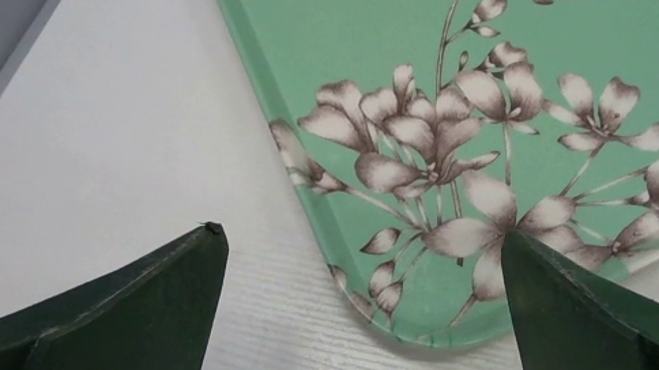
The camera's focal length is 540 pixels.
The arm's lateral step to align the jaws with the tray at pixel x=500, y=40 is 6.4 centimeters right.
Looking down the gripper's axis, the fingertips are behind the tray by 14.4 centimeters.
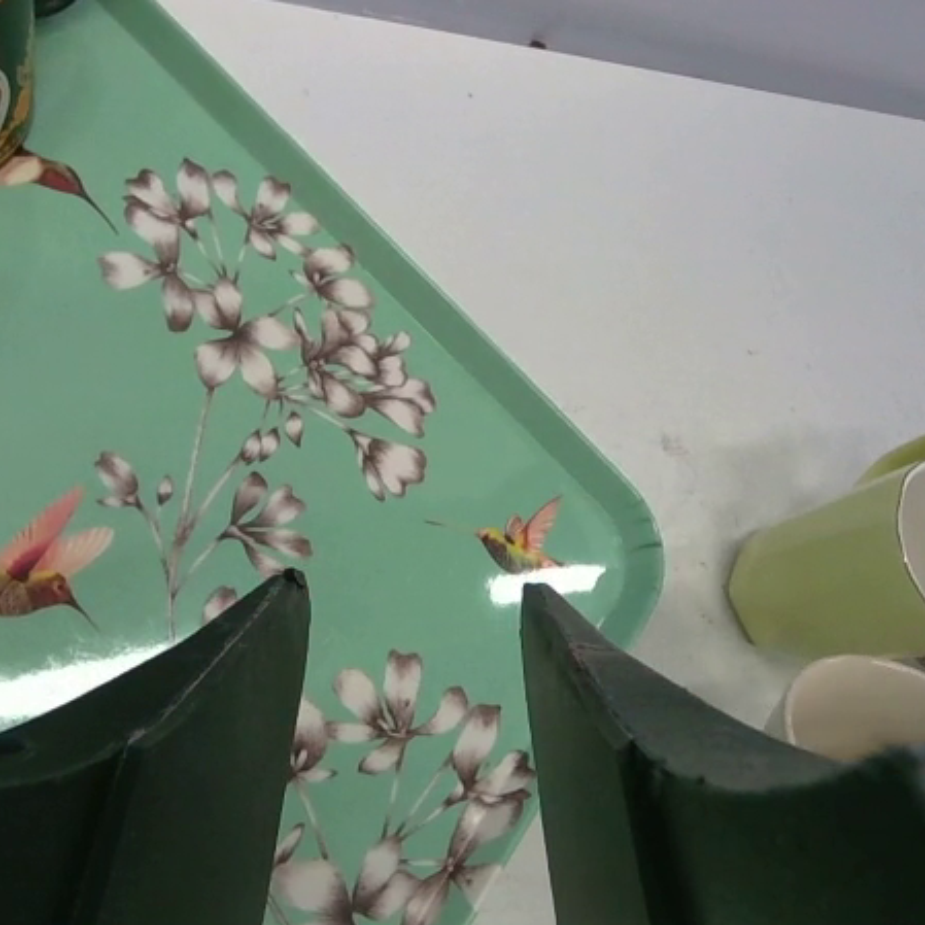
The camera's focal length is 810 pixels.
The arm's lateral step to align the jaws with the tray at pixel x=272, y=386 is 6.7 centimeters left.
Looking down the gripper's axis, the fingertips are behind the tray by 17.4 centimeters.
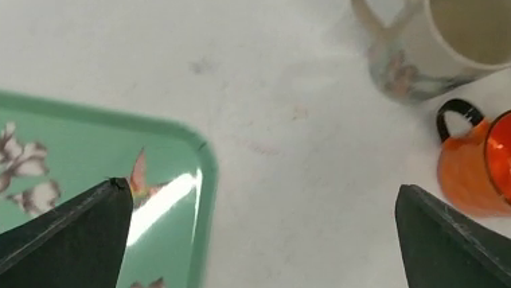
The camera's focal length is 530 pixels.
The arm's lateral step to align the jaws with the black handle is 15.1 centimeters right.
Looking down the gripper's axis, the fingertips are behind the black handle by 21.4 centimeters.
